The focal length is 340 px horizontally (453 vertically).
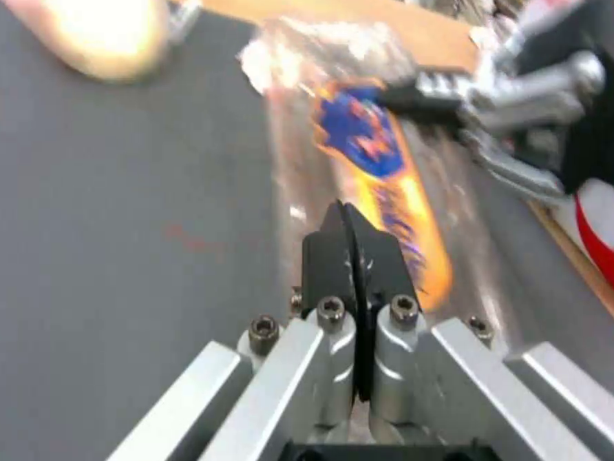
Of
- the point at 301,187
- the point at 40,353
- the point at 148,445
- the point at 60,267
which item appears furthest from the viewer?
the point at 301,187

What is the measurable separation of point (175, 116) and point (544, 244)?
33.8 centimetres

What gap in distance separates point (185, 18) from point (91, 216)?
199mm

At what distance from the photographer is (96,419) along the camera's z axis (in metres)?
0.13

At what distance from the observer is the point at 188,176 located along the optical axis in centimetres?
21.9

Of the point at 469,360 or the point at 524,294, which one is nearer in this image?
the point at 469,360

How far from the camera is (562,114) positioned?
15.9 cm

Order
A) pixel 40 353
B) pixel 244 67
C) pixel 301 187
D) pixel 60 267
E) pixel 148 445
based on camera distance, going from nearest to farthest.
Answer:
pixel 148 445 < pixel 40 353 < pixel 60 267 < pixel 301 187 < pixel 244 67

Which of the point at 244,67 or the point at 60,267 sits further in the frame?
the point at 244,67

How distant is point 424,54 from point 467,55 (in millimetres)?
155

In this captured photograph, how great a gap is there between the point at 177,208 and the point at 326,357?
5.76 inches

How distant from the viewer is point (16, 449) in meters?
0.12

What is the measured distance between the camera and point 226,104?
27.6cm

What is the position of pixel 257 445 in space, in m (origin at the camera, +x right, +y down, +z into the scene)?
(-0.009, 0.028, 0.059)

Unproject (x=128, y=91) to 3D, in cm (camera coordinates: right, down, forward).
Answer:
(-13.1, -7.6, 24.8)

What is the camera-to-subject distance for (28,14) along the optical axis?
0.21 metres

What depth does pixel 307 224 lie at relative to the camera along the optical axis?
0.23m

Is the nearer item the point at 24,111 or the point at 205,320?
the point at 205,320

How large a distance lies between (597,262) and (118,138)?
412 millimetres

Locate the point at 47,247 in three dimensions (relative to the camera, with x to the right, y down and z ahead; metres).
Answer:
(-0.127, 0.006, 0.165)

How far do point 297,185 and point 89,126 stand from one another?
0.454ft

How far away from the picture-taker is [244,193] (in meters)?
0.23

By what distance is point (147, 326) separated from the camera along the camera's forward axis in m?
0.16
